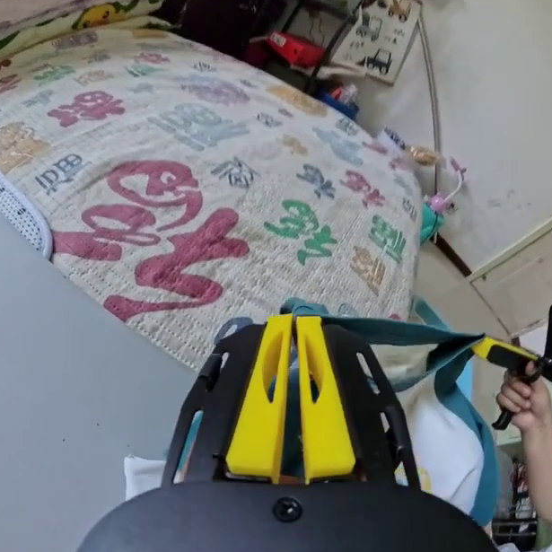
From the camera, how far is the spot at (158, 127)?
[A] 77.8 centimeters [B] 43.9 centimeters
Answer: [B] 43.9 centimeters
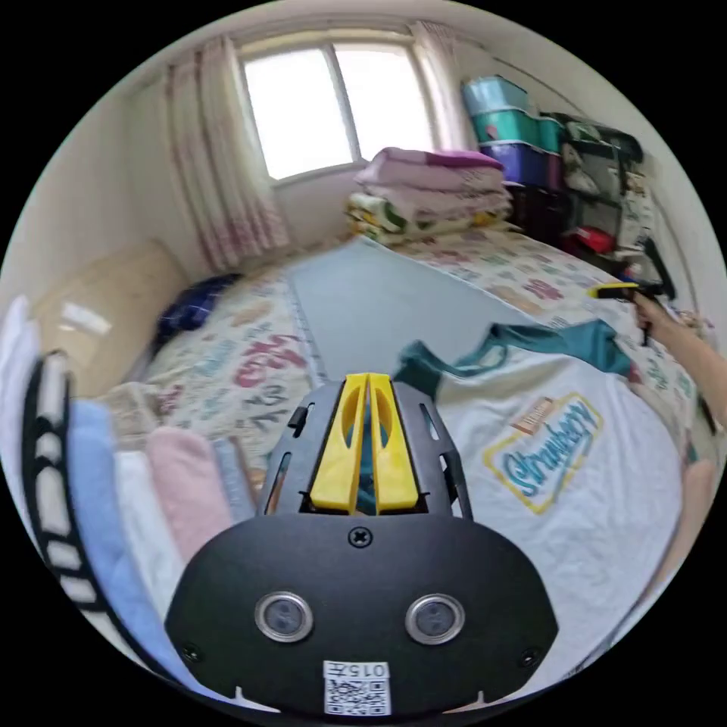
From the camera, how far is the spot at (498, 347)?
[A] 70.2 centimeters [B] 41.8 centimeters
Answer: [B] 41.8 centimeters
